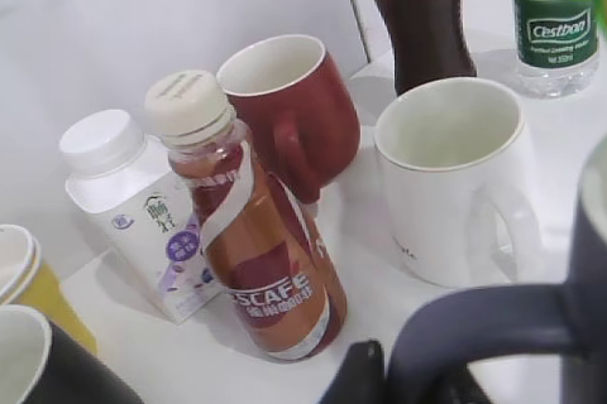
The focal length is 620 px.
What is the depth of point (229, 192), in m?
0.27
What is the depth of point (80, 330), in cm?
36.4
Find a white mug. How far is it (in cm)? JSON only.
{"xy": [457, 181], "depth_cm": 30.3}
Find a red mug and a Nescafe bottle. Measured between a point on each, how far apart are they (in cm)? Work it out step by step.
Red mug: at (292, 106), depth ~ 40.6 cm
Nescafe bottle: at (257, 245), depth ~ 28.6 cm
Offset in the image plane ~ 8.6 cm
Depth offset = 40.6 - 28.6 = 12.0 cm
Total distance = sqrt(offset in the image plane**2 + depth offset**2) = sqrt(8.6**2 + 12.0**2) = 14.8 cm
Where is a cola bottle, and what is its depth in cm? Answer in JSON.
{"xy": [421, 3], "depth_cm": 39.2}
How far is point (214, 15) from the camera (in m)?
0.45
